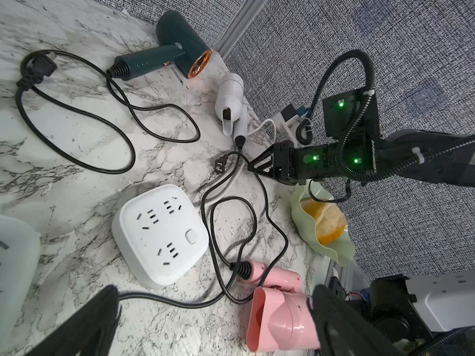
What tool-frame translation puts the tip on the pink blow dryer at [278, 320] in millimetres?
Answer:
right 83 / down 169 / forward 86
